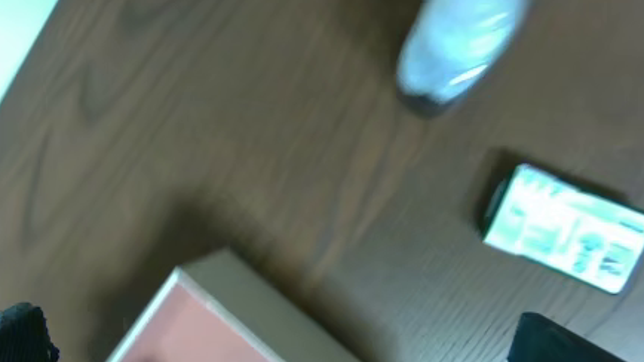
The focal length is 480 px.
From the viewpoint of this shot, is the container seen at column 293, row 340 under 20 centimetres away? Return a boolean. false
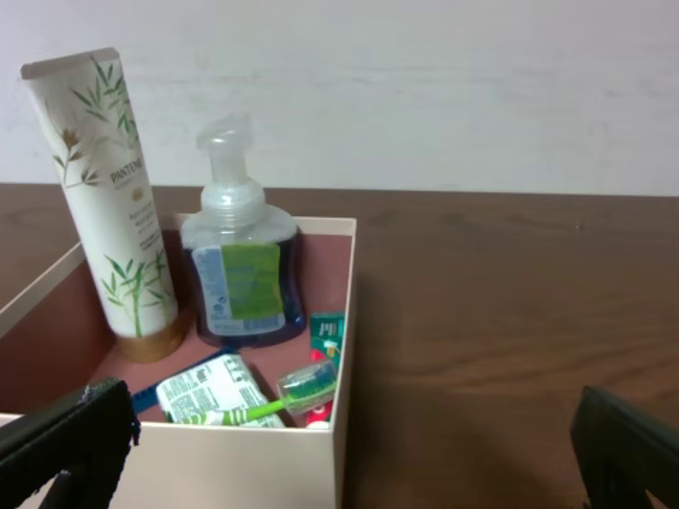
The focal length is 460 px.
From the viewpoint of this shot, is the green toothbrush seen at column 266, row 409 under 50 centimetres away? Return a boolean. true
